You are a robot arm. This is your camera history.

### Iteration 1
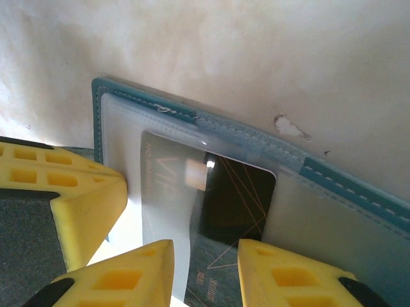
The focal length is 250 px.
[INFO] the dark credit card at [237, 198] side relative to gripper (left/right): right

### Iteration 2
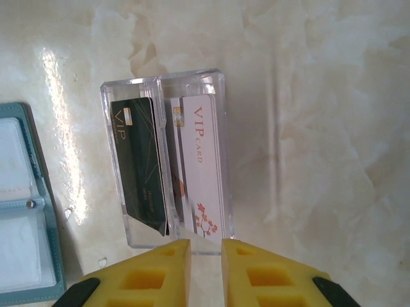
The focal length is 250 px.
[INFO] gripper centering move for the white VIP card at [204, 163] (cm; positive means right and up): (-0.1, 0.7)
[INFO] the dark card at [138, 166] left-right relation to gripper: left

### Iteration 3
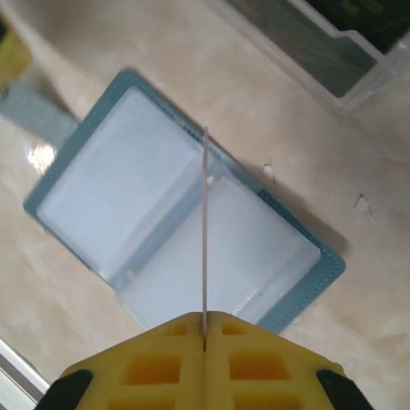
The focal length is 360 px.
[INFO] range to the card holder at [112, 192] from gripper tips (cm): 12.3
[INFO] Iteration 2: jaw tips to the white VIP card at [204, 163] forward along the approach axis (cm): 5.7
